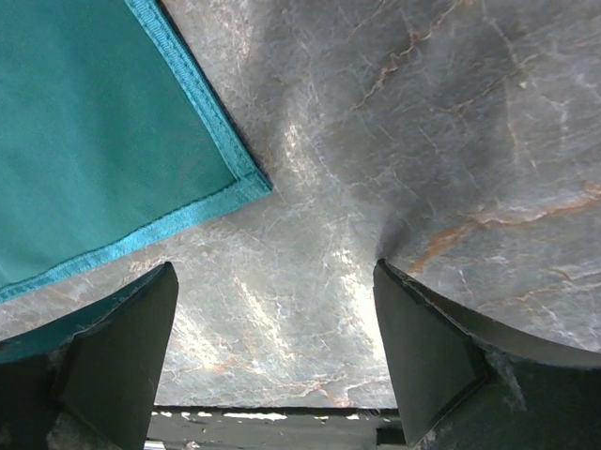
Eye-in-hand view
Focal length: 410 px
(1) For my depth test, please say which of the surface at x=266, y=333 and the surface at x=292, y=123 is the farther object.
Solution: The surface at x=266, y=333
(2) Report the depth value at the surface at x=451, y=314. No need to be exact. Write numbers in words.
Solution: Ninety-eight millimetres
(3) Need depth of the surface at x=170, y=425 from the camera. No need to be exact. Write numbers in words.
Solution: Two hundred ninety-three millimetres
